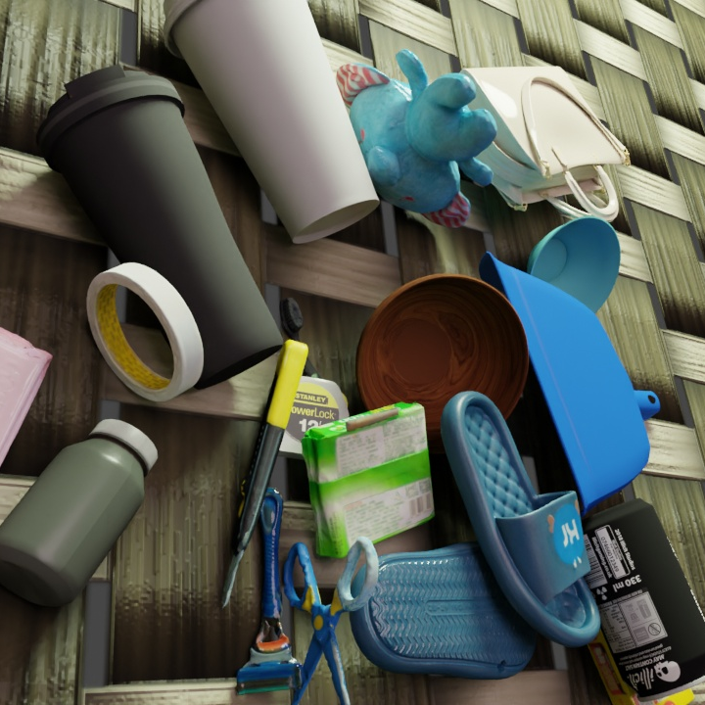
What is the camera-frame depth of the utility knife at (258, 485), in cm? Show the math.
Edges: (297, 341), (228, 603)
Real size across the view ≈ 19.0 cm
Size in pixels = √((297 - 228)² + (603 - 341)²) = 271 px
Focal length ≈ 900 px
Depth = focal length × real size / size in pixels = 900 × 19.0 / 271 = 63.1 cm
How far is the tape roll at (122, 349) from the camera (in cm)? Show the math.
Edges: (114, 266), (178, 396)
Real size across the view ≈ 9.6 cm
Size in pixels = √((178 - 114)² + (396 - 266)²) = 145 px
Depth = focal length × real size / size in pixels = 900 × 9.6 / 145 = 59.6 cm
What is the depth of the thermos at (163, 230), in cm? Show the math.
Edges: (86, 75), (235, 376)
Real size across the view ≈ 24.2 cm
Size in pixels = √((235 - 86)² + (376 - 75)²) = 336 px
Depth = focal length × real size / size in pixels = 900 × 24.2 / 336 = 64.8 cm
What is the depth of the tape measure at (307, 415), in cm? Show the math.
Edges: (322, 378), (299, 457)
Real size across the view ≈ 6.2 cm
Size in pixels = √((322 - 299)² + (457 - 378)²) = 82 px
Depth = focal length × real size / size in pixels = 900 × 6.2 / 82 = 68.0 cm
